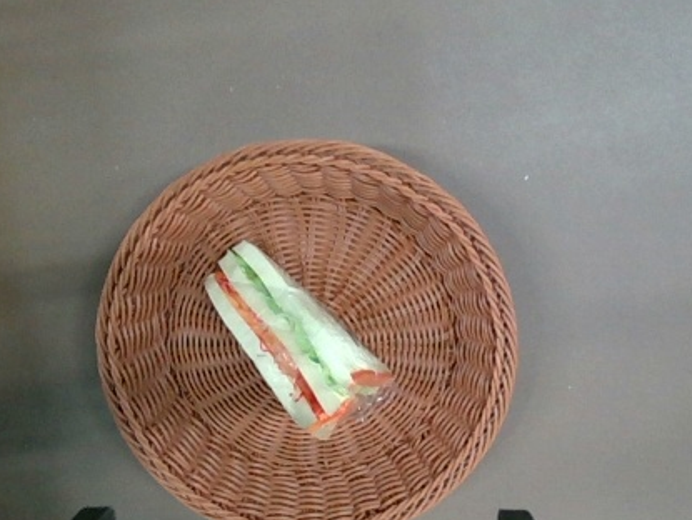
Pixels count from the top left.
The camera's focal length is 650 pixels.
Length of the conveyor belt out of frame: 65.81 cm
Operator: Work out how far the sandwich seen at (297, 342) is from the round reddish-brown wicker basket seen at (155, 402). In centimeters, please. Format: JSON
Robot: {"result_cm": 15.2}
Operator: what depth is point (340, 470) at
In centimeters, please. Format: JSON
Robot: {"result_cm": 49.7}
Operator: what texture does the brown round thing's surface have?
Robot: woven wicker
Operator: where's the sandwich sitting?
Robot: The sandwich is in the round wicker basket.
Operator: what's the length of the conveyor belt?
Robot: The conveyor belt is 65.81 cm long.
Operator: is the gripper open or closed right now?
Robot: open
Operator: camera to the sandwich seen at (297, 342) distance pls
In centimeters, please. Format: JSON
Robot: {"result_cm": 39.0}
